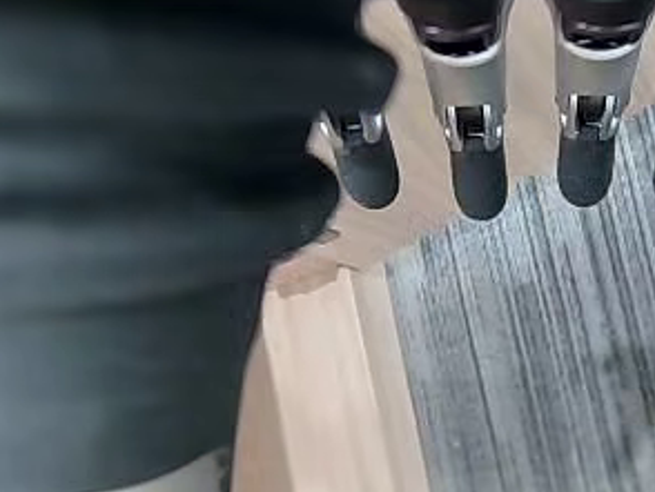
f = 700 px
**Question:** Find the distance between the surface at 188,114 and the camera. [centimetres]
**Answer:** 5.3cm

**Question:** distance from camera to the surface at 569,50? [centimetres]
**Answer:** 14.2cm

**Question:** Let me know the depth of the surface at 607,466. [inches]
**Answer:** 23.0in

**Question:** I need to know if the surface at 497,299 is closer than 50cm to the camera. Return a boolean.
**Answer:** false

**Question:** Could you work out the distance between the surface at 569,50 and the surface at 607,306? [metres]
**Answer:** 0.518m

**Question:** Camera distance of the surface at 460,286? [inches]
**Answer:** 27.5in

